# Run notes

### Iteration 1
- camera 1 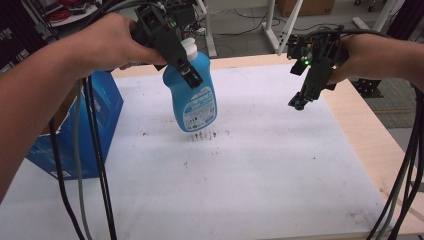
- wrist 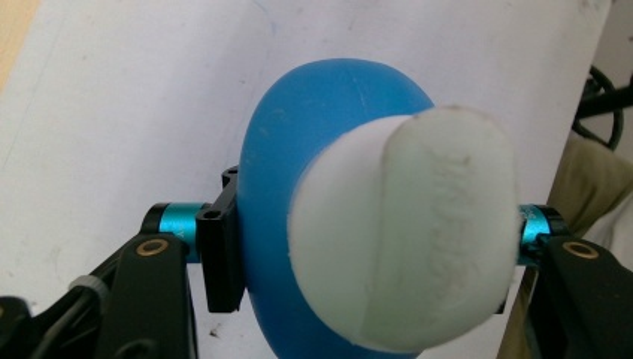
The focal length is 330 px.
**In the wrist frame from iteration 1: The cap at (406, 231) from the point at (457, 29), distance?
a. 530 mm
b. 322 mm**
b

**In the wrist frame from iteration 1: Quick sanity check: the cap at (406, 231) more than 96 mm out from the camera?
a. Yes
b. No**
b


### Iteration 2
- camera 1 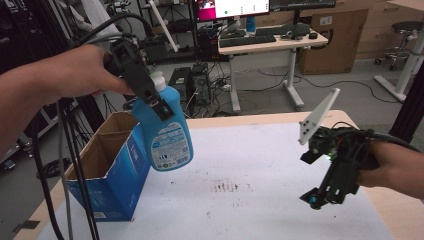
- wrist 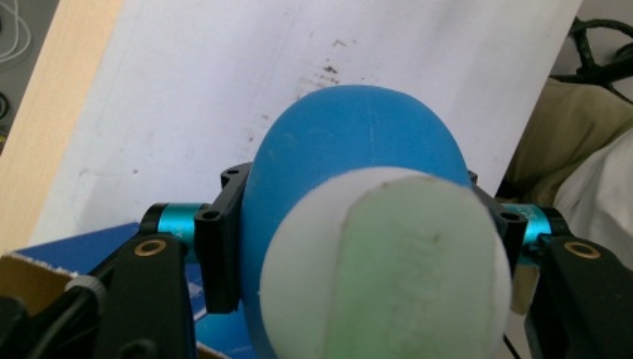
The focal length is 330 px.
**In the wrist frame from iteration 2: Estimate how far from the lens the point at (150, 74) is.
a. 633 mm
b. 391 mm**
b

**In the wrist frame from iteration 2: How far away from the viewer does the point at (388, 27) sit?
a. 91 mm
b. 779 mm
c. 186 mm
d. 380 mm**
d

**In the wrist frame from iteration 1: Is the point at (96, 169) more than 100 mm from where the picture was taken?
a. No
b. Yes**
b

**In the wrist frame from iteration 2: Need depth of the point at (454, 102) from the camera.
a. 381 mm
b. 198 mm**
a

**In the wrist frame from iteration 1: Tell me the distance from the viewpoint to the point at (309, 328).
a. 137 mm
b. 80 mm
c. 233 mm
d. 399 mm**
b

